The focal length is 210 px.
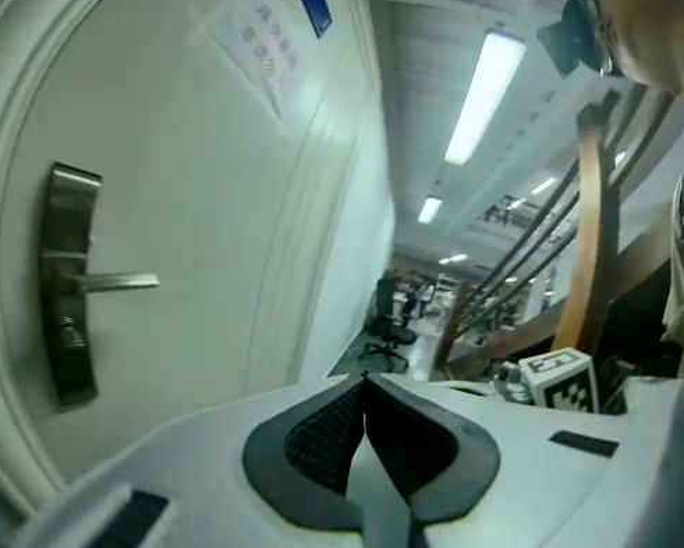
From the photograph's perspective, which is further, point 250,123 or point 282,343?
point 282,343

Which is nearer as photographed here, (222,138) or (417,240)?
(222,138)

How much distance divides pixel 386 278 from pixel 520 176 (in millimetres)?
1855

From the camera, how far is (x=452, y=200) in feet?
9.46

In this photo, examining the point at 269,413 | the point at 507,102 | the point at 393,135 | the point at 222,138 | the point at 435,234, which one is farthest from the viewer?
the point at 435,234

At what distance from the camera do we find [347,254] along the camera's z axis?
1.42 metres

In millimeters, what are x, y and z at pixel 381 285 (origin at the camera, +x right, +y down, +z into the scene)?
(470, 136, 2505)

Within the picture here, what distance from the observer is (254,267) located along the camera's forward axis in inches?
21.98

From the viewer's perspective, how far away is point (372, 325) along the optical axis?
255.1cm

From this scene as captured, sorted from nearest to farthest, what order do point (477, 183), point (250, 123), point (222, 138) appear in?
point (222, 138) < point (250, 123) < point (477, 183)

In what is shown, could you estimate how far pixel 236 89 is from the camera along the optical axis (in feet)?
1.01

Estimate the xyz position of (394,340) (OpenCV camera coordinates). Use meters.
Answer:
(0.641, 0.822, 2.462)

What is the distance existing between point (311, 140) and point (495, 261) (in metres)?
3.36

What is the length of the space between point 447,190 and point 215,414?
3260 millimetres

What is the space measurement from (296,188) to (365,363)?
233.5 cm

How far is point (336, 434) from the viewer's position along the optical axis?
0.260ft

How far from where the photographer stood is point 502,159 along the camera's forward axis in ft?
5.21

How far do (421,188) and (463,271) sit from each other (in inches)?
59.28

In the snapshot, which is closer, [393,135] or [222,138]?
[222,138]

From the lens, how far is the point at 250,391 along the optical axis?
2.254ft

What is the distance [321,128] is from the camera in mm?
627

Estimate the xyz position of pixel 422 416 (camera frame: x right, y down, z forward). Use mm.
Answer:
(27, 49, 62)

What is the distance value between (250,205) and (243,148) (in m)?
0.13
